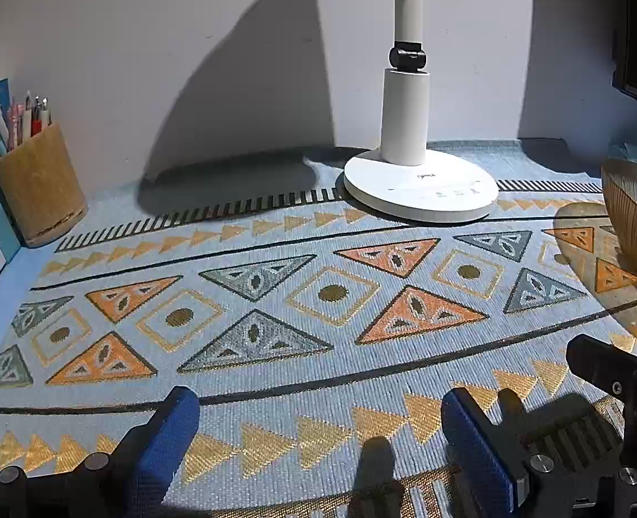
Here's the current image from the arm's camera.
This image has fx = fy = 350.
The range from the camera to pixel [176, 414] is 0.086 meters.
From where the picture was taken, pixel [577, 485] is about 0.048 meters away.
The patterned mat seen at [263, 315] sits 0.204 meters from the camera.
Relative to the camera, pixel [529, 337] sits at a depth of 0.178 meters.
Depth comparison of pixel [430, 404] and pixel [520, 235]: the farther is pixel [520, 235].
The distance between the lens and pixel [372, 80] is 0.361 meters.
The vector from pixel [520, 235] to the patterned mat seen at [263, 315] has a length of 0.229 meters.
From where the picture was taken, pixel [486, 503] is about 0.061 meters away.
